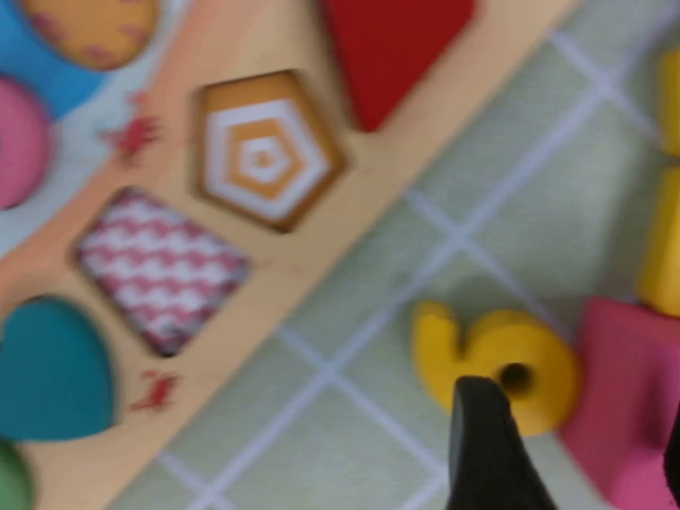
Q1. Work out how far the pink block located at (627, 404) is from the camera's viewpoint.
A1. around 5.0 inches

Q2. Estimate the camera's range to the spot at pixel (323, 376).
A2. around 6.4 inches

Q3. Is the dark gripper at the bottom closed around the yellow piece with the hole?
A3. No, it isn't gripping it.

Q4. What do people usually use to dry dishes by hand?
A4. A dish towel

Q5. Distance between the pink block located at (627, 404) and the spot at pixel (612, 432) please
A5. around 0.3 inches

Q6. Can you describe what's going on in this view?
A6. A wooden board with colourful shaped pieces and small red printed figures lies across the upper left, on a greenish surface with pale crossing lines. To the right are a curled yellow piece with a hole, a pink block and some other yellow pieces. Dark gripper parts reach in from the bottom and right edges, and the picture is a bit blurry.

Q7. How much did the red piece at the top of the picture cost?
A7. The photo can't show what the red piece cost.

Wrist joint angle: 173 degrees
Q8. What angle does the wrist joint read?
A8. 173 degrees

